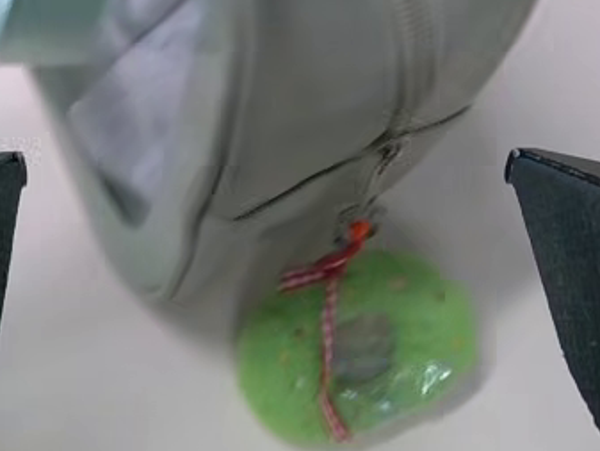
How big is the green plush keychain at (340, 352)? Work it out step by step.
Actual size ~ 7.8 cm
Opposite edges: (258, 414), (441, 278)
Apparent size = sqrt((441 - 258)**2 + (414 - 278)**2) = 228 px
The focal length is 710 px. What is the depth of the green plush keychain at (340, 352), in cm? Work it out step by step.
Depth = focal length * actual size / apparent size = 710 * 7.8 / 228 = 24.3 cm
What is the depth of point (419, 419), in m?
0.221
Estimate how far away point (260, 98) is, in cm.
13.7
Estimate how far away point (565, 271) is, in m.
0.088
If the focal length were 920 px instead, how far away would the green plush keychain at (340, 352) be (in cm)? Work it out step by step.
Depth = focal length * actual size / apparent size = 920 * 7.8 / 228 = 31.5 cm
